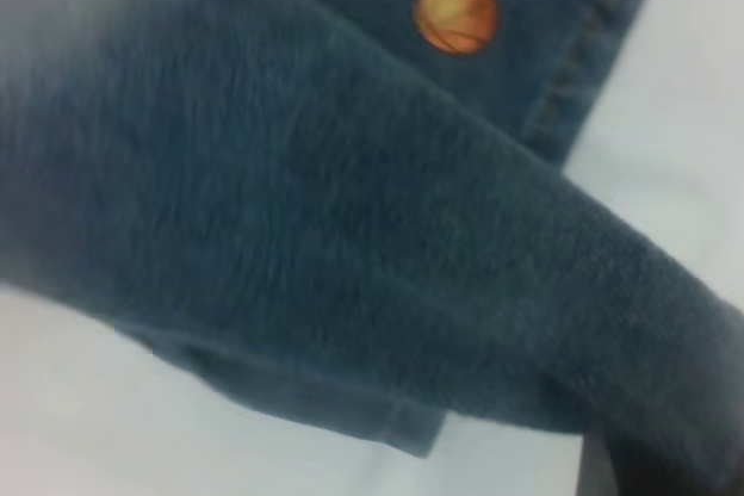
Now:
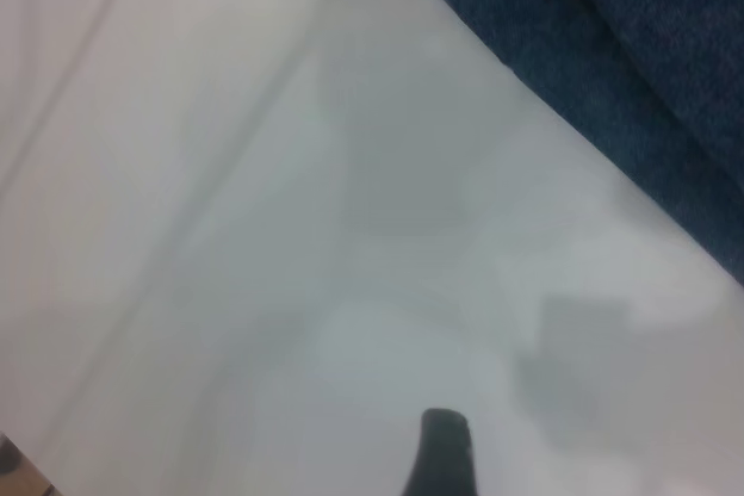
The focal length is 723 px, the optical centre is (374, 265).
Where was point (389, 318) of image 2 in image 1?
out of view
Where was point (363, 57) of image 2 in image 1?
out of view
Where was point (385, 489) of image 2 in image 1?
out of view
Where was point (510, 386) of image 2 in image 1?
out of view
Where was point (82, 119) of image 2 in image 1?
out of view
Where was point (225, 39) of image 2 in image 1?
out of view
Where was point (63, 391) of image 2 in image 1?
out of view
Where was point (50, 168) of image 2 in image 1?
out of view
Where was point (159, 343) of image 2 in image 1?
out of view
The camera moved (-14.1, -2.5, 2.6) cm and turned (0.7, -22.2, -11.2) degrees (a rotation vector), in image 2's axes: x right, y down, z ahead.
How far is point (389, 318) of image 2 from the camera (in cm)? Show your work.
In image 1: out of view, so can't triangulate
Estimated depth ≈ 30.5 cm
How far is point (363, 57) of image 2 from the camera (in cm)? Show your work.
In image 1: out of view, so can't triangulate
Estimated depth ≈ 29.9 cm
